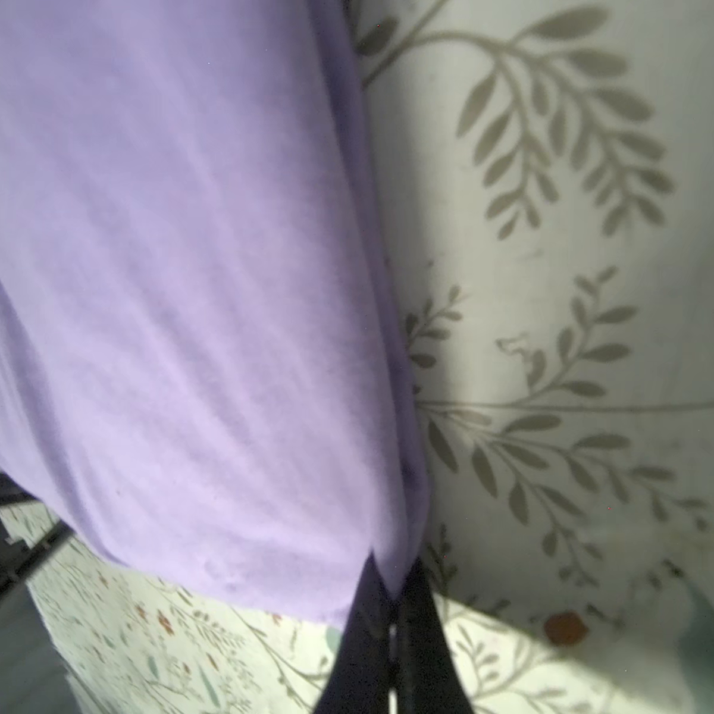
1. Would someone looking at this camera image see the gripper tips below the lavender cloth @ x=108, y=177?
Yes.
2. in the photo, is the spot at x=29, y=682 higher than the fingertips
No.
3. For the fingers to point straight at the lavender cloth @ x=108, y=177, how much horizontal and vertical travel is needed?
Move the gripper 0.053 m left and 0.081 m up.
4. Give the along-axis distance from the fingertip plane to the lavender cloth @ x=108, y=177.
That'd be 0.020 m.
